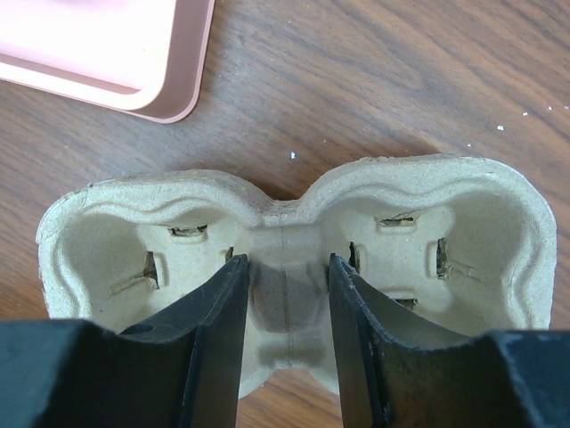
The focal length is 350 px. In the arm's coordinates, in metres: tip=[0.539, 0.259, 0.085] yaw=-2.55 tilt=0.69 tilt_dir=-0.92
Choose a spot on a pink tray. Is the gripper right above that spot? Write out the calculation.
Pink tray: pixel (126, 55)
Spot straight below the gripper: (288, 261)
Error right in the image ≈ -0.087 m
Error up in the image ≈ 0.096 m
Image right, in the arm's axes = (cos(yaw), sin(yaw)) = (cos(-2.55), sin(-2.55)) = (-0.830, -0.558)
Image up, in the arm's axes = (-sin(yaw), cos(yaw)) = (0.558, -0.830)
Move = error right × image right + error up × image up = -0.087 × (-0.830, -0.558) + 0.096 × (0.558, -0.830) = (0.126, -0.031) m
Goal = tip + move = (0.539, 0.259) + (0.126, -0.031) = (0.665, 0.228) m
Distance to move = √(0.126² + (-0.031)²) = 0.130 m
Lined up (within 0.02 m)? 0.130 ≥ 0.02, so no
